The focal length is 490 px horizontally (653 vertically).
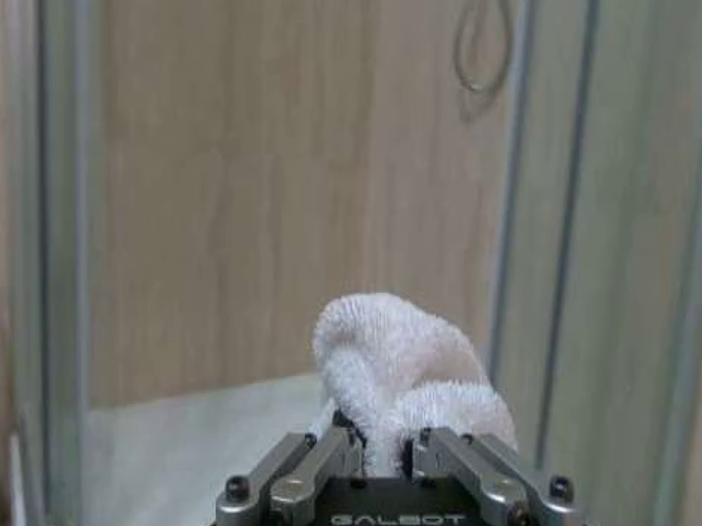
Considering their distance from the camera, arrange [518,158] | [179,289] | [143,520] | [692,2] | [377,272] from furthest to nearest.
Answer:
1. [377,272]
2. [179,289]
3. [143,520]
4. [692,2]
5. [518,158]

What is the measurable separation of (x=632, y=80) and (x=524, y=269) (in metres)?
0.28

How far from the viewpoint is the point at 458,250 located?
3.841 feet

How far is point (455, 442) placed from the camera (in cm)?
16.4

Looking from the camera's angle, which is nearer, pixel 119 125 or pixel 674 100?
pixel 674 100

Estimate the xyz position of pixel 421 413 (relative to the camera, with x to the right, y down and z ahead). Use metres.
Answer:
(0.028, 0.044, 0.187)

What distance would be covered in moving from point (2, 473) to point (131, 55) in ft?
2.25

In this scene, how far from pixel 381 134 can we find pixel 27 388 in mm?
969

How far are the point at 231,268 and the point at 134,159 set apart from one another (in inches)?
11.78

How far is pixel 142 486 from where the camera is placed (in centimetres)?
95.5

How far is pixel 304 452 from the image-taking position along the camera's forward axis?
0.16 meters

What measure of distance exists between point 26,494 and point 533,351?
0.84m

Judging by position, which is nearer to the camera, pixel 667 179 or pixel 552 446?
pixel 552 446

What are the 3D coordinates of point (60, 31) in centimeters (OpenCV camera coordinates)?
(-37.9, -22.6, 62.5)

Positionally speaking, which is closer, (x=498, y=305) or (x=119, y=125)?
(x=498, y=305)

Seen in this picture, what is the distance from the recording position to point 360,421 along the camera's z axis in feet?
0.62

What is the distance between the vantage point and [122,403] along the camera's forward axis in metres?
1.12

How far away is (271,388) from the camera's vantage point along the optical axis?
1319 mm

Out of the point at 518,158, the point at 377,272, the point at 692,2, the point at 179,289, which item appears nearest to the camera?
the point at 518,158

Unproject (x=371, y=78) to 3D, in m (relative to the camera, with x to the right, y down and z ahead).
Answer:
(0.060, -0.407, 1.398)

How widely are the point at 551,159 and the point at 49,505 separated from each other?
784 mm

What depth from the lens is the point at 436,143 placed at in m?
1.23

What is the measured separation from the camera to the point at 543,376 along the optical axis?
1.949ft
